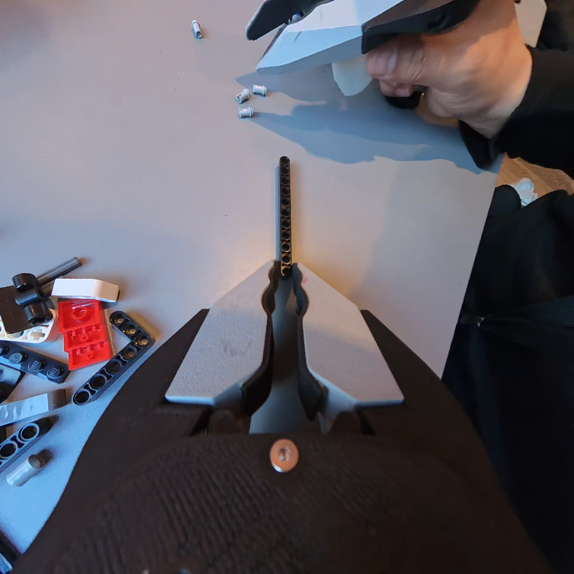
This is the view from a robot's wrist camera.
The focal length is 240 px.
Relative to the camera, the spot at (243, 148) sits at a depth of 16.9 centimeters.
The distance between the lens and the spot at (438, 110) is 20.1 centimeters.
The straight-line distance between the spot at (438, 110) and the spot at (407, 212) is 9.0 centimeters.
